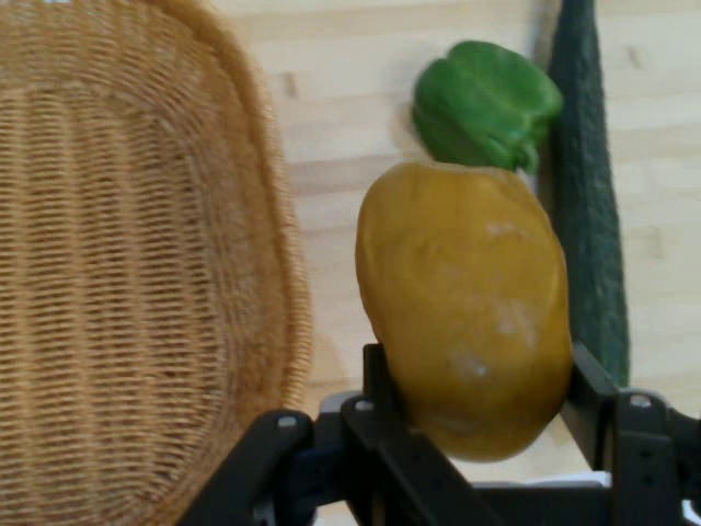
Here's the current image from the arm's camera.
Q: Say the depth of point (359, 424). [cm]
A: 12.9
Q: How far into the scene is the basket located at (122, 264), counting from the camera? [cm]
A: 37.7
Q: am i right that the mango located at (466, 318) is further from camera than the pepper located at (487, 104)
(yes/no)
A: no
